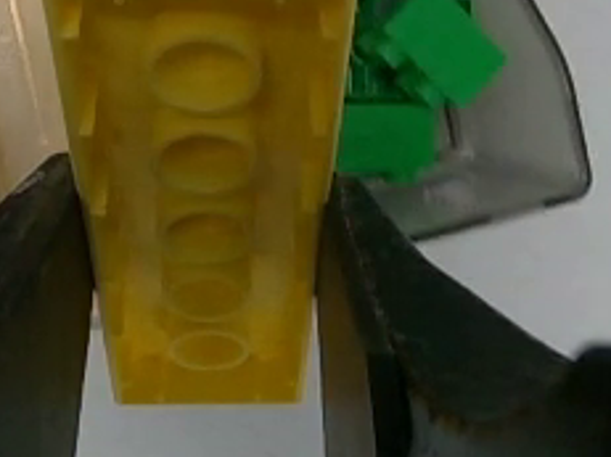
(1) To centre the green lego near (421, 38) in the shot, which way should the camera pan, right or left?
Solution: right
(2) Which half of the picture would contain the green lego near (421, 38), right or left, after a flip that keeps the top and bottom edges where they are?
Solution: left
